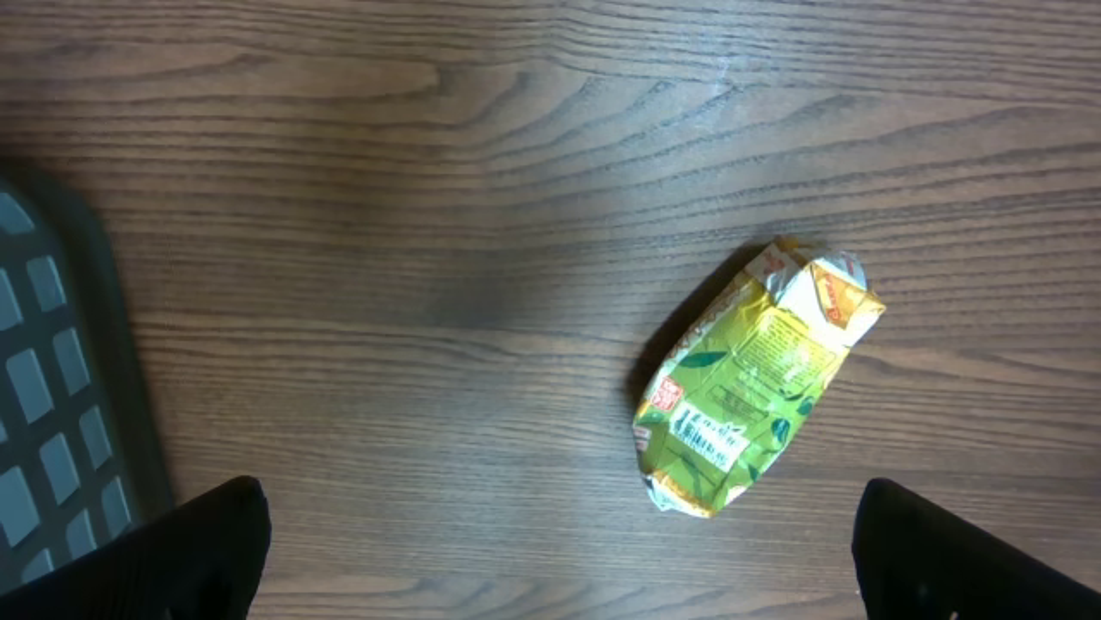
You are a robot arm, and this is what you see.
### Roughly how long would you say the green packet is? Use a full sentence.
The object referred to as the green packet is roughly 14.1 centimeters long.

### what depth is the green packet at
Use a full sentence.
The depth at the green packet is 24.8 centimeters.

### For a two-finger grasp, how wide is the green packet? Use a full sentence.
To fit around the green packet, the fingers should spread 6.4 centimeters.

